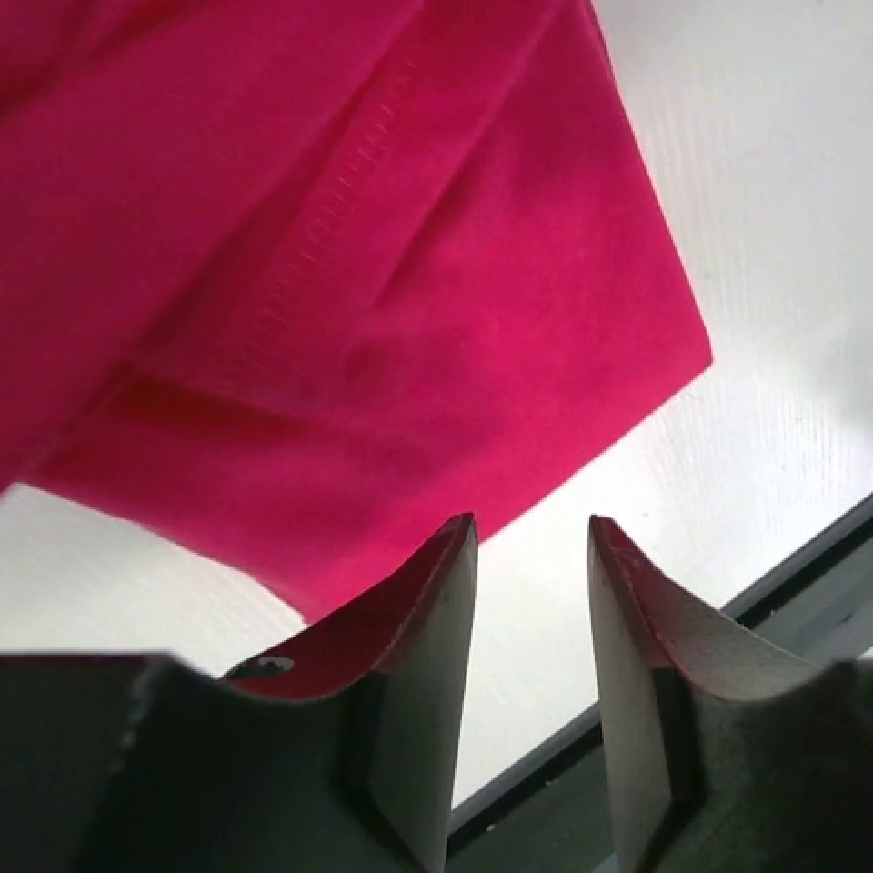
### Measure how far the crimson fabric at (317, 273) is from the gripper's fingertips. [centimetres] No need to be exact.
around 7 centimetres

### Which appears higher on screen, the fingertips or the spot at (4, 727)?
the fingertips

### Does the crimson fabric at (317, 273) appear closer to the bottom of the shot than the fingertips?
no

